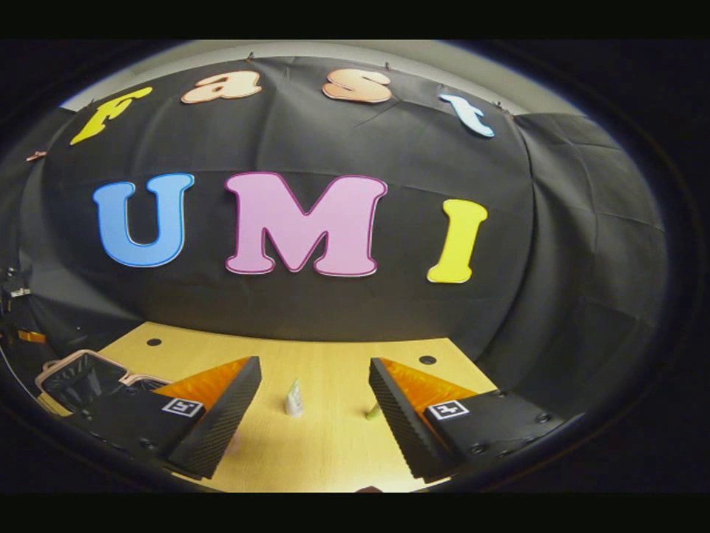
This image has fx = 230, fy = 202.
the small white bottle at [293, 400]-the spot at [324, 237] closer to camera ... The small white bottle at [293, 400].
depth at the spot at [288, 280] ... 54 centimeters.
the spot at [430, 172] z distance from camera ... 50 centimeters.
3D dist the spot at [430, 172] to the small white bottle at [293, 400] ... 67 centimeters.
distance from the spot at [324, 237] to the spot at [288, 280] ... 15 centimeters.
